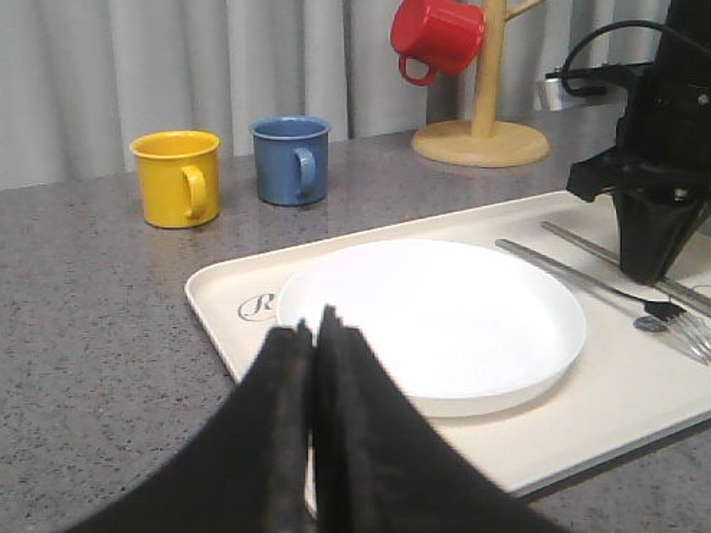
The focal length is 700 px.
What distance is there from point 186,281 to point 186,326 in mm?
65

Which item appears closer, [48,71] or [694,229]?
[694,229]

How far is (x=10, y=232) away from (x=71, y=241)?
0.06 meters

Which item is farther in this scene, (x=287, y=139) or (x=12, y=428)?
(x=287, y=139)

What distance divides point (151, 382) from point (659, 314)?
0.31m

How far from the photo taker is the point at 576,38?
0.97m

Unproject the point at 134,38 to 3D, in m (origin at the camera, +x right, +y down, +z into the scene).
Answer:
(-0.225, -0.233, 0.698)

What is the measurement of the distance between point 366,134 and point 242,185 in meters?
0.23

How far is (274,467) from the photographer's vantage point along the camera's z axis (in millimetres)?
75

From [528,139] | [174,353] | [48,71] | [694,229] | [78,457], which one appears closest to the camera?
[78,457]

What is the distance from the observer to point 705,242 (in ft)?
1.87

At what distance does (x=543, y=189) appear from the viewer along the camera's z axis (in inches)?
27.25

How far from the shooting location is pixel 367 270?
0.51m

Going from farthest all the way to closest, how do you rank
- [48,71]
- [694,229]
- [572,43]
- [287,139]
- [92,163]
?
1. [572,43]
2. [92,163]
3. [48,71]
4. [287,139]
5. [694,229]

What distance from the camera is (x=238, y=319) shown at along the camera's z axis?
1.537 ft

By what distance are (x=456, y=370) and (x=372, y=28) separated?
53.2 cm

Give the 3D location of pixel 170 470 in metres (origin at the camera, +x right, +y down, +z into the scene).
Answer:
(-0.019, 0.021, 0.075)

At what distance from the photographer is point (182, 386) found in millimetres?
403

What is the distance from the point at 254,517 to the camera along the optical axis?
6.5 centimetres

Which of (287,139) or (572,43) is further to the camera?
(572,43)

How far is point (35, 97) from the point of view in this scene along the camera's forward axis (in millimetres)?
677

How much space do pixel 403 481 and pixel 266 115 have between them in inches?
29.84

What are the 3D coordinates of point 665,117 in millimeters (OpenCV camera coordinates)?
(191, -93, 445)
